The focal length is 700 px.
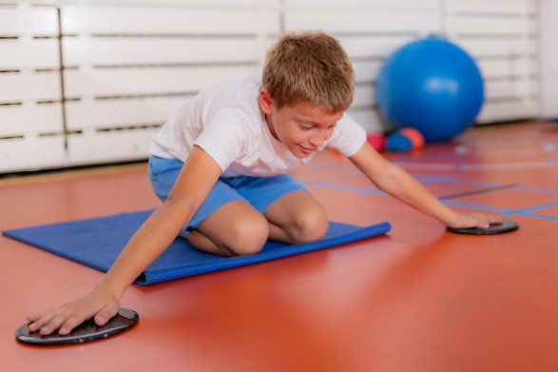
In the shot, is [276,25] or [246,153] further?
[276,25]

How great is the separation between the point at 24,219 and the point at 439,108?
3176 millimetres

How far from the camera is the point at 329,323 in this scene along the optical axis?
156cm

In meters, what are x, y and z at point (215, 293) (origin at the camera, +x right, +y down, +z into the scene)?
(-0.17, 0.28, 1.81)

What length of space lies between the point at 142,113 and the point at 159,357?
11.3ft

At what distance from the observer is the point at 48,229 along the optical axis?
2659 millimetres

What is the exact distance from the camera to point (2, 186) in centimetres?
394

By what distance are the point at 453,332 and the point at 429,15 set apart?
5120mm

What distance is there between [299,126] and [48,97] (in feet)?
9.54

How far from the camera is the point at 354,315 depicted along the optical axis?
160cm

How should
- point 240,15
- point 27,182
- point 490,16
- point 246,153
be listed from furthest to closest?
1. point 490,16
2. point 240,15
3. point 27,182
4. point 246,153

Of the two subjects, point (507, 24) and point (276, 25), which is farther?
point (507, 24)

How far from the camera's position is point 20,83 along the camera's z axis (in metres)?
4.19

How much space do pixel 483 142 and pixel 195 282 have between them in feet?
12.9

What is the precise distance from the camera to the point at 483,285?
1.78 meters

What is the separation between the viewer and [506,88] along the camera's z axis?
22.1ft

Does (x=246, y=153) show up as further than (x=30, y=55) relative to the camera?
No

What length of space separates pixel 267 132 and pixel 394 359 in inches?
35.1

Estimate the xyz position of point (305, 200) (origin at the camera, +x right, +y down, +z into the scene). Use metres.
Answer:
(0.09, 0.05, 2.29)

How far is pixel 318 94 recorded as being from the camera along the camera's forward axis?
1763 mm

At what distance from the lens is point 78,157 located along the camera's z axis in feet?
14.6

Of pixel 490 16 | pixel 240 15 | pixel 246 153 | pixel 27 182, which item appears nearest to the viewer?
pixel 246 153

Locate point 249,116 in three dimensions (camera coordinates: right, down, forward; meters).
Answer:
(-0.08, -0.20, 2.01)
